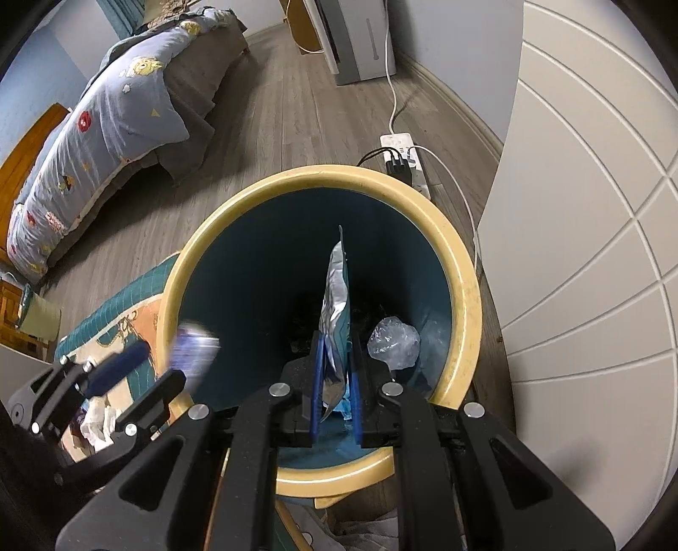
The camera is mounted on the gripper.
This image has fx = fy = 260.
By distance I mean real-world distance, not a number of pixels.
Straight-line distance, point (374, 494) to point (421, 215)? roughly 16.0 in
Quick one: depth of point (492, 176)? It's about 18.6 in away.
Which of point (421, 215) and point (297, 265) is at the front, depth-wise? Going with point (421, 215).
Give the depth of point (380, 206) relative to the camera. The depth is 8.2 in.
How far back from the lens is point (374, 494)? The depth is 11.9 in.
Distance between point (339, 383) and point (492, 176) please They're about 22.6 in apart.
6.5 in — is point (339, 383) closer than that to the camera? Reply YES or NO. YES
How far back from the lens is point (186, 87)? The camera is 24.0 in from point (186, 87).
